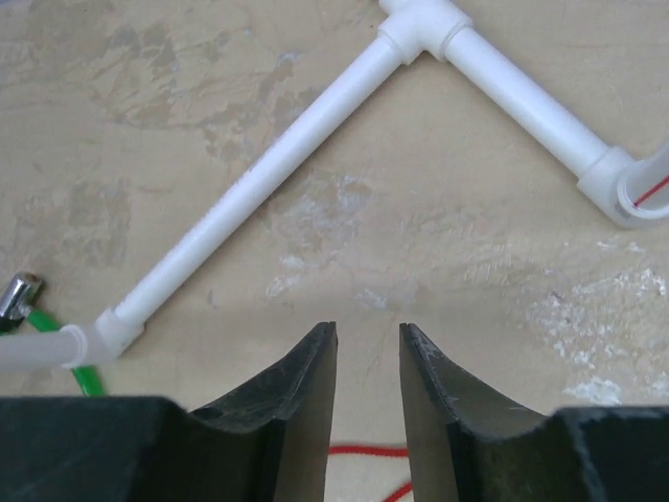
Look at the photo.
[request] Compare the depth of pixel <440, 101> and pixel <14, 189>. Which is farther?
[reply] pixel <14, 189>
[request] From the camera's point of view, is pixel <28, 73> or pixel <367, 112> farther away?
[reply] pixel <28, 73>
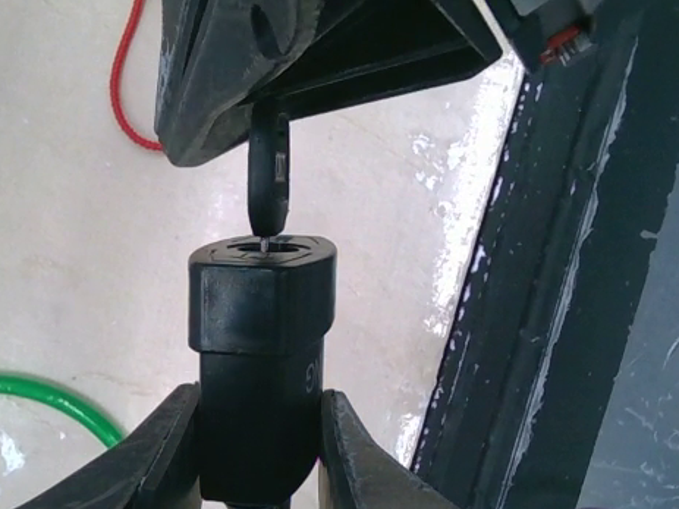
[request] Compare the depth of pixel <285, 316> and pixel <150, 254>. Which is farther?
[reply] pixel <150, 254>
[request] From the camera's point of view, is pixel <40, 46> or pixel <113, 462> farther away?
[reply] pixel <40, 46>
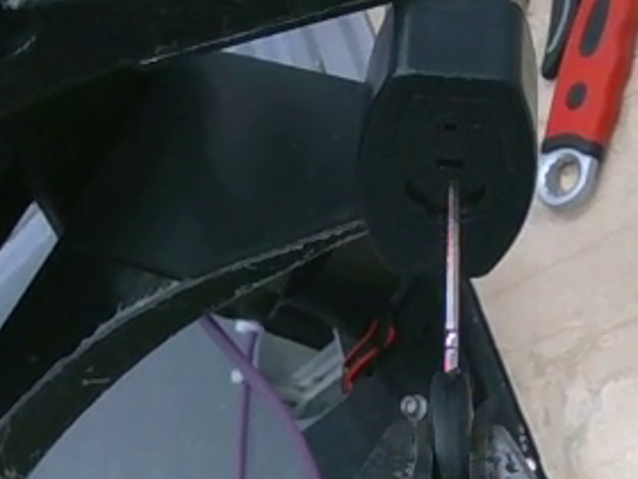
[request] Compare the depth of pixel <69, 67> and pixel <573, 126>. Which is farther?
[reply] pixel <573, 126>
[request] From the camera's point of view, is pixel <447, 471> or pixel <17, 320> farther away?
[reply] pixel <17, 320>
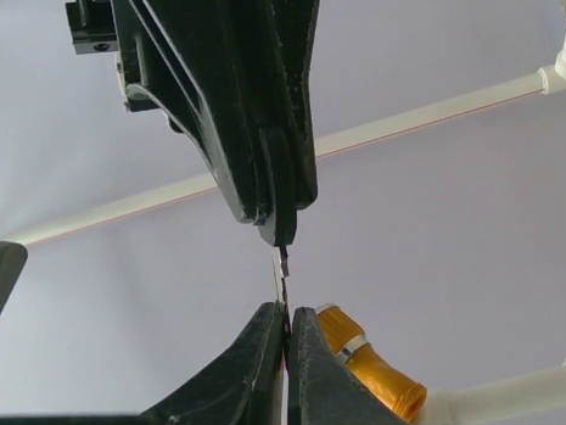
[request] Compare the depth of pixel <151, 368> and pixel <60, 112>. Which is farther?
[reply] pixel <60, 112>
